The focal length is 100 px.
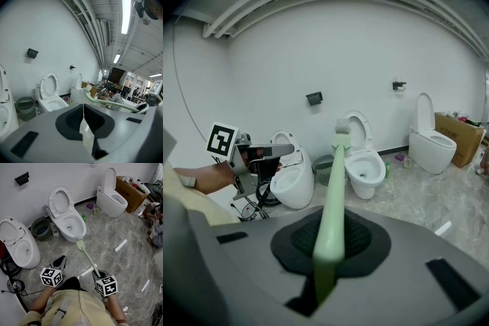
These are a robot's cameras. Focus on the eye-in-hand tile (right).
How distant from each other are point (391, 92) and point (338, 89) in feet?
2.401

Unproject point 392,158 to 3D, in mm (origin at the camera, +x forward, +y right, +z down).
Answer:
(1362, 1086, -75)

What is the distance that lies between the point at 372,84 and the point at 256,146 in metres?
1.417

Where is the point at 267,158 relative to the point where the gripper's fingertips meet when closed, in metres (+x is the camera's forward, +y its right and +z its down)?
(0.095, -0.135, -0.059)

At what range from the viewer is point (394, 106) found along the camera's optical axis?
1.046 meters

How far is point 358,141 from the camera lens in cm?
99.6

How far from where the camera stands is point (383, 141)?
135.6cm

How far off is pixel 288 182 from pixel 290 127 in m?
0.741

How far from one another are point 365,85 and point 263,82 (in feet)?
4.333

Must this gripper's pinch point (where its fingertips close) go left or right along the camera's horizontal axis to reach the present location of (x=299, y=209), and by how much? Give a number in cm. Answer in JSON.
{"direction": "left", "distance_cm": 31.9}

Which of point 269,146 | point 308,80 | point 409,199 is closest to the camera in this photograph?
point 269,146

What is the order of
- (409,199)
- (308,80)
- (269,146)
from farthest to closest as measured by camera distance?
1. (308,80)
2. (409,199)
3. (269,146)

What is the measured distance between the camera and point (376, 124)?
121.6 centimetres

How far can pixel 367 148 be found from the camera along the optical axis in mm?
965

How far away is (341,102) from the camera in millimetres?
1087

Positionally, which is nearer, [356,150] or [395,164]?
[356,150]

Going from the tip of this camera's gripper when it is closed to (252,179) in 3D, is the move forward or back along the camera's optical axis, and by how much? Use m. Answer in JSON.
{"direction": "forward", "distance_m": 0.089}

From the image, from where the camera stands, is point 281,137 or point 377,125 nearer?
point 281,137

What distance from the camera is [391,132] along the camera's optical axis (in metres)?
1.264

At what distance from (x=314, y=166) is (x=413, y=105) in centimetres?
176.7

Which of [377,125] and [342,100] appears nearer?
[342,100]

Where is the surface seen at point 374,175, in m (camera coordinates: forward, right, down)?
(0.889, 0.487, 0.134)

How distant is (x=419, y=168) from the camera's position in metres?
1.007

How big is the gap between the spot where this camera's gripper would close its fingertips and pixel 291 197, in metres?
0.887

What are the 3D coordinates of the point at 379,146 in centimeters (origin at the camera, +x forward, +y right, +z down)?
(140.9, 87.2, -26.4)

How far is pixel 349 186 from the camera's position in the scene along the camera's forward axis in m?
1.165

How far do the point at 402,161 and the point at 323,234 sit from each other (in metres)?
1.638
